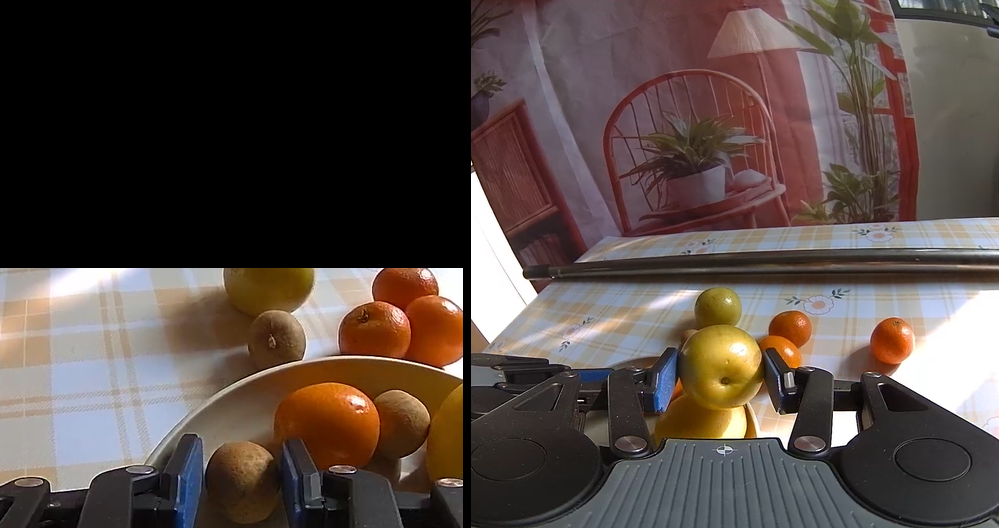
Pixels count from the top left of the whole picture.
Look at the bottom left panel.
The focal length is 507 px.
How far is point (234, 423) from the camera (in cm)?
18.0
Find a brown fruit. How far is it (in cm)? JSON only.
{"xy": [241, 481], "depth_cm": 13.5}
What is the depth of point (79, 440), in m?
0.188
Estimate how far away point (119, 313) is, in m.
0.249
